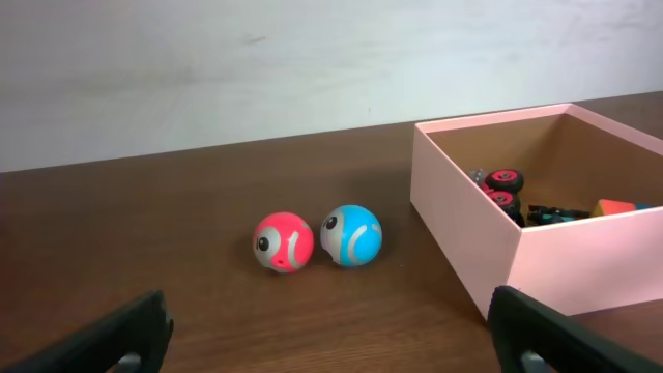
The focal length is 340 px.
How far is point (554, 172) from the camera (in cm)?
40.9
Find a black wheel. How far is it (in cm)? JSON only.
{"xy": [505, 180], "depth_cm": 32.5}
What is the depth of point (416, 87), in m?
0.61
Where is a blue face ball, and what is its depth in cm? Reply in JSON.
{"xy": [350, 231], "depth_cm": 30.0}
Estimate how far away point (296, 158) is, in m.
0.55
